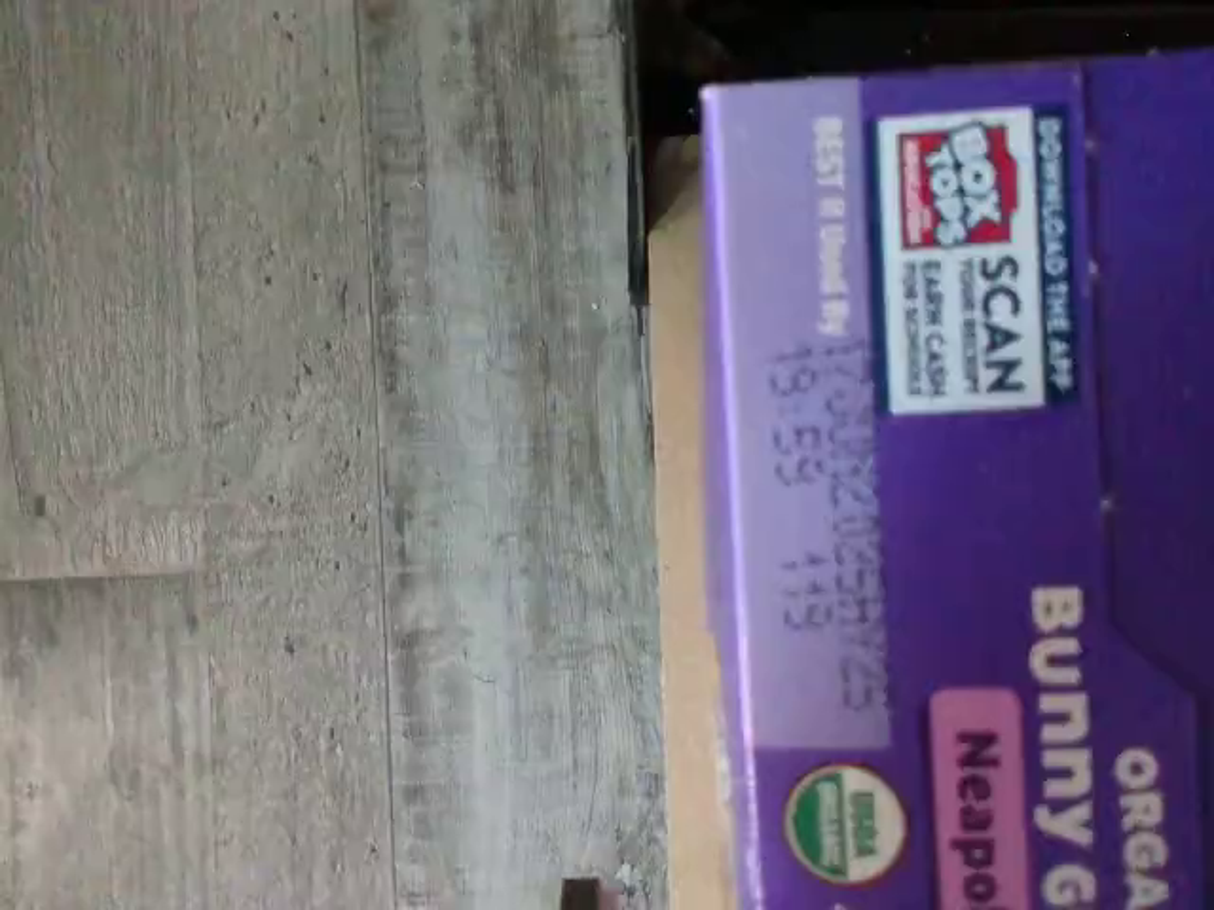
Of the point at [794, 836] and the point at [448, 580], the point at [794, 836] is higher.
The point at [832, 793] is 27.4 cm above the floor.
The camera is 37.1 cm above the floor.
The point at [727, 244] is 27.4 cm above the floor.
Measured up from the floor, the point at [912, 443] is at 27.6 cm.
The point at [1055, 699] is 27.6 cm above the floor.
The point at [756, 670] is 27.4 cm above the floor.
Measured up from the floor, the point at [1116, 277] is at 27.7 cm.
